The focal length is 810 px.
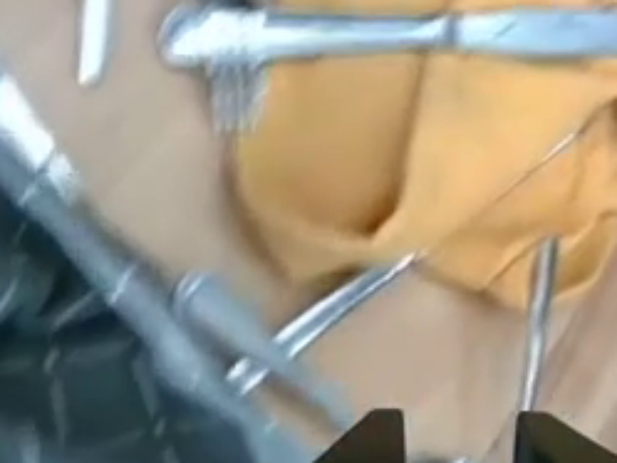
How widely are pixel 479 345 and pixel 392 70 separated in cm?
12.1

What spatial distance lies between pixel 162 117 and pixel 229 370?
9.4 centimetres

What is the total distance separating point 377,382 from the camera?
320mm

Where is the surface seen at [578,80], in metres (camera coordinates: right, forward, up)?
(0.113, 0.334, 0.062)

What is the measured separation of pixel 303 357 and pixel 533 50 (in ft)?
0.51

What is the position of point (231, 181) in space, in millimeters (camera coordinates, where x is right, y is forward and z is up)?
(-28, 304, 18)

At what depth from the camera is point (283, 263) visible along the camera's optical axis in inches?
11.48

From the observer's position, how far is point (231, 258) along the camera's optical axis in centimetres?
30.1

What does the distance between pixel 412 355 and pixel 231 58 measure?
0.14m

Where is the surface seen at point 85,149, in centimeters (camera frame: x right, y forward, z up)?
(-7.6, 28.4, 2.7)

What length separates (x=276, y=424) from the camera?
0.30 meters

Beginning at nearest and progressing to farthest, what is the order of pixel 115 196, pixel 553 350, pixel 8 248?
pixel 8 248 → pixel 115 196 → pixel 553 350

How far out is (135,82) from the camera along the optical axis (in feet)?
0.97

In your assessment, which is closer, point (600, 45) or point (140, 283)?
point (140, 283)

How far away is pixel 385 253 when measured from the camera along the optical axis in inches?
10.92

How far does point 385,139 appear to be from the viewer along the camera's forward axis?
30.5 centimetres

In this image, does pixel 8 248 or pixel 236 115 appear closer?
pixel 8 248

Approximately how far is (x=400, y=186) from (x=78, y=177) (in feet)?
0.36

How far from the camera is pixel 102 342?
0.871 feet

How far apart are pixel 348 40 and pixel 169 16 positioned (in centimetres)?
6.6

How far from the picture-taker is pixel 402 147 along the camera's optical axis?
0.982 feet

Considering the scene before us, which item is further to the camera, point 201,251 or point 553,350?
point 553,350

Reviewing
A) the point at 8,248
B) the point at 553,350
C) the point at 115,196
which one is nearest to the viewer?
the point at 8,248
